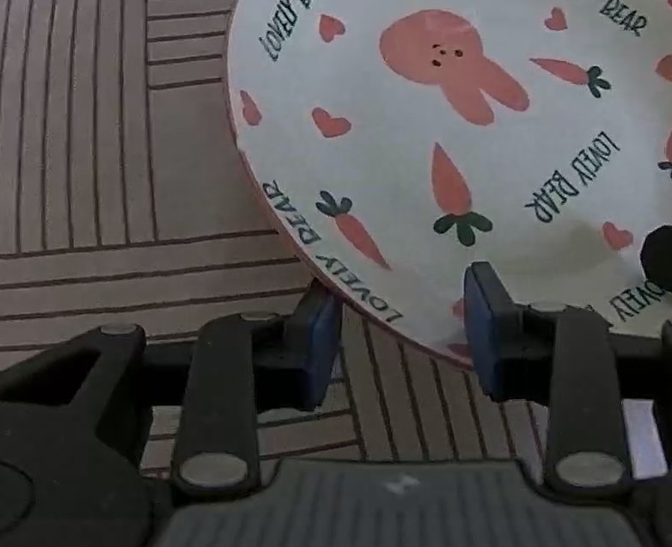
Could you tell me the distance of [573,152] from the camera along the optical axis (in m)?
0.21

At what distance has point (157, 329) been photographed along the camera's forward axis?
0.692 ft

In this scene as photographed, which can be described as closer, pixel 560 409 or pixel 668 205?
pixel 560 409

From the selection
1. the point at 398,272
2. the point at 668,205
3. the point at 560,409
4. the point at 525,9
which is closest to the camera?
the point at 560,409

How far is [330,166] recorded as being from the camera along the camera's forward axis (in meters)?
0.18

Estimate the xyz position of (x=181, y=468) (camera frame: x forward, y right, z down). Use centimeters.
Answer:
(6.9, -1.8, 2.3)

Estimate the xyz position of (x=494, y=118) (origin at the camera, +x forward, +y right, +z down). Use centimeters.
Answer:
(20.8, 5.4, -5.2)

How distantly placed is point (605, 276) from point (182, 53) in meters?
0.18

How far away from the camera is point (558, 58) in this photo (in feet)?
0.73

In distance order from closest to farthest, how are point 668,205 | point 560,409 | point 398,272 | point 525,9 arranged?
point 560,409 < point 398,272 < point 668,205 < point 525,9

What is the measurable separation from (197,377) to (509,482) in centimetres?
4.3

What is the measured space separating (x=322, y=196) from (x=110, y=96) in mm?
109

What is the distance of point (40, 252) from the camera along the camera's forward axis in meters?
0.21

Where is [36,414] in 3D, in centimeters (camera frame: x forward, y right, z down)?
(7.6, -3.9, 2.0)

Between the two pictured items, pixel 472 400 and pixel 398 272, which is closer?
pixel 398 272

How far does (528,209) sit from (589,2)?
0.10m

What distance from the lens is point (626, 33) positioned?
0.22 metres

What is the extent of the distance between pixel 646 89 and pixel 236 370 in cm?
20.5

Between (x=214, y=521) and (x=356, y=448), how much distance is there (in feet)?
0.51

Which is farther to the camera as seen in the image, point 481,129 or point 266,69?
point 481,129

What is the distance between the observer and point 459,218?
189 mm

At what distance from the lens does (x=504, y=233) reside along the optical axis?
0.19 m

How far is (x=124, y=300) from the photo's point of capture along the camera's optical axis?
0.21m
